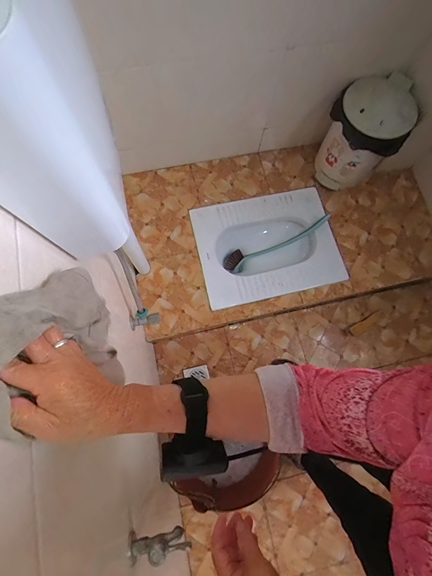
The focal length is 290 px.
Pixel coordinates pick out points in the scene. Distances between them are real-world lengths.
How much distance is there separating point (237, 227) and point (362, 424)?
3.443ft

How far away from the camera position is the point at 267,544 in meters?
1.024

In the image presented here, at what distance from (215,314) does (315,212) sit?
1.962 ft

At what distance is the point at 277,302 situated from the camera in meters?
1.097

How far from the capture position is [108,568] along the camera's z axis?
0.454 metres

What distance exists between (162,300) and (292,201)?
0.679 metres

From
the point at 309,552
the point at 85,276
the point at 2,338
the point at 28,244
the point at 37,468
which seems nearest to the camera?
the point at 2,338

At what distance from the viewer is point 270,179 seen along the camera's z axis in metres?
1.220

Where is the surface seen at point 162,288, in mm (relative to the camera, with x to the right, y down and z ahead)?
(-204, 1, 1101)

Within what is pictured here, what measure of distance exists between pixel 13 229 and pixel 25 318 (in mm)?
138

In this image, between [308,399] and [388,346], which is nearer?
[308,399]

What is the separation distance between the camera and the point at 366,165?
1.067 m

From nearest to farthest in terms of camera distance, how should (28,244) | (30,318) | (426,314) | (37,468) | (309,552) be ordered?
1. (30,318)
2. (37,468)
3. (28,244)
4. (309,552)
5. (426,314)

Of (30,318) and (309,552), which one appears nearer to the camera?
(30,318)

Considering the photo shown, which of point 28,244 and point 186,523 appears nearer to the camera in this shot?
point 28,244

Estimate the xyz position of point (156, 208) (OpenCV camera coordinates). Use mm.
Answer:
(-248, -332, 1189)

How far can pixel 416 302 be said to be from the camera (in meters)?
1.208

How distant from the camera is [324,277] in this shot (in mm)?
1119

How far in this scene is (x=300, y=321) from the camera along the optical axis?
1.230 metres

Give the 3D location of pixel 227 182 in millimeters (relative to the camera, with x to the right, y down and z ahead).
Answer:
(50, -453, 1224)

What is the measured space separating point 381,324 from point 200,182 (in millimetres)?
1006

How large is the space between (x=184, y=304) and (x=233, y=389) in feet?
2.649

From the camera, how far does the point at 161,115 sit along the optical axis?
4.059ft
